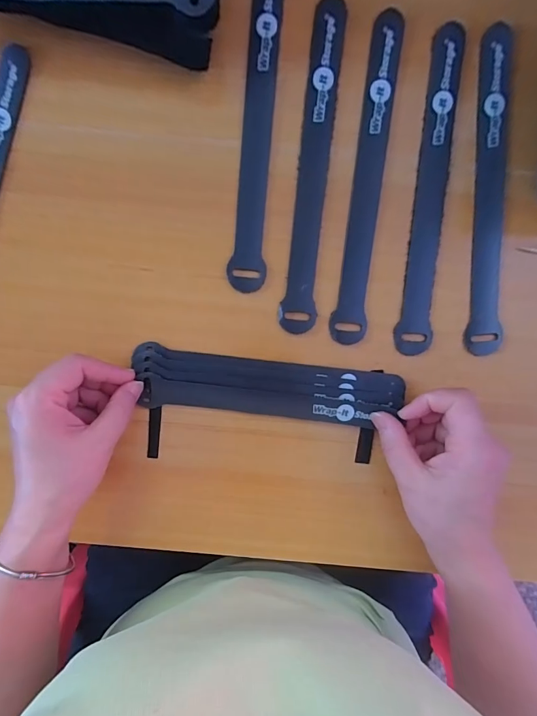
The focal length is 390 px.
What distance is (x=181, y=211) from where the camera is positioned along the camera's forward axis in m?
0.305

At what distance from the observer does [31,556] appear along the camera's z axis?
21.6 centimetres

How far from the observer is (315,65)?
0.314m

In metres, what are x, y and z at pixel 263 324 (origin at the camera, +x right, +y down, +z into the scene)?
(-0.006, -0.018, 0.301)

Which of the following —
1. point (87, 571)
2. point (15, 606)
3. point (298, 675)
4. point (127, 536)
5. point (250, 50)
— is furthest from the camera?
point (87, 571)

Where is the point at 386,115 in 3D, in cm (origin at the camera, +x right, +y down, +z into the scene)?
(7.6, -15.4, 31.5)

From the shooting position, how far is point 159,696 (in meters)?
0.144

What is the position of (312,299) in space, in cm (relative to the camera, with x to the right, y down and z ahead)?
(2.9, -3.5, 30.2)

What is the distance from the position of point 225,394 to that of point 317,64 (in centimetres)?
22.8

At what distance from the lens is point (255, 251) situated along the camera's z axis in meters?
0.301

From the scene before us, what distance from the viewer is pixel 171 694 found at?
146 mm

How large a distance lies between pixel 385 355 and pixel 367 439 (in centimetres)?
6.4

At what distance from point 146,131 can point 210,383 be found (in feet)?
0.585

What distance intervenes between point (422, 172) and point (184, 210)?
16.7 centimetres

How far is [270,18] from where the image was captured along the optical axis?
0.316 m

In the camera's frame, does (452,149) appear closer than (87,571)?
Yes

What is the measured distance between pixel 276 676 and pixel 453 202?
0.321m

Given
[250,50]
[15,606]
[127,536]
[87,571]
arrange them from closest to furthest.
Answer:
[15,606] < [127,536] < [250,50] < [87,571]

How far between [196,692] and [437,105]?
38.6 cm

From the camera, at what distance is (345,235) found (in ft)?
1.008

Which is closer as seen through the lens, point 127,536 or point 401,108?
point 127,536

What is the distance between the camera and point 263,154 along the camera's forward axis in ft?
1.013

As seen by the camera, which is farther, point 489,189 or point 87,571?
point 87,571
